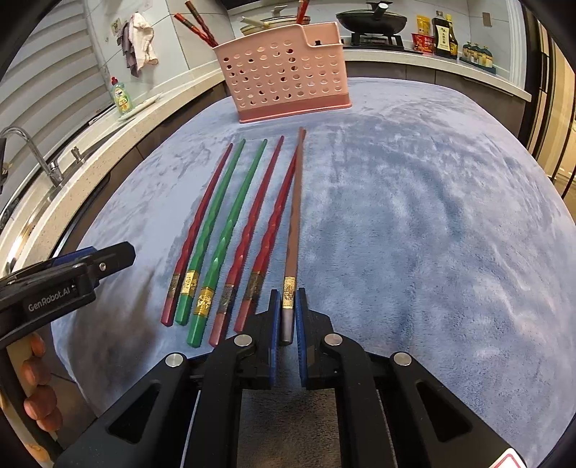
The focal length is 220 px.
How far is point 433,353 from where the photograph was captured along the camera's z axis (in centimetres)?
8.5

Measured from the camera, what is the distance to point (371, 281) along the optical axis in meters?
0.12

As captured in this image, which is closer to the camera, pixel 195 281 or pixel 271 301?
pixel 271 301

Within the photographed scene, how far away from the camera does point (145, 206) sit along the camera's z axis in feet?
0.76

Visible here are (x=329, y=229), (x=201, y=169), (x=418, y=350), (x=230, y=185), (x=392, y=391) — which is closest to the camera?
(x=392, y=391)

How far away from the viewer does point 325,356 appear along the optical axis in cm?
7.3

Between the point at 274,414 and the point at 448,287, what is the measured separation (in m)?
0.12

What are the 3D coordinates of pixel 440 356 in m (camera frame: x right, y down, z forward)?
(0.077, 0.058, 0.083)

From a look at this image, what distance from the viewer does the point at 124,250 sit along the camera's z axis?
129 mm

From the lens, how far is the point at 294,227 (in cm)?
15.7

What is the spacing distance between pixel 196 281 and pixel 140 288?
6.2 centimetres

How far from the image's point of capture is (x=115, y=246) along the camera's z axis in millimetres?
122

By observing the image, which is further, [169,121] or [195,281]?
[169,121]

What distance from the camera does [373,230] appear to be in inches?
5.55

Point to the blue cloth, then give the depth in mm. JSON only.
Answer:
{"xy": [432, 215], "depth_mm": 135}

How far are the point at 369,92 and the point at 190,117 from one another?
49.6 cm

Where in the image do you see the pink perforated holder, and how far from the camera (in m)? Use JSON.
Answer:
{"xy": [284, 79], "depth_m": 0.260}

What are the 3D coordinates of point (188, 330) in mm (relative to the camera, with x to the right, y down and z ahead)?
(-65, 57, 125)

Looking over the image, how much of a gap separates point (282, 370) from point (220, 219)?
0.428ft
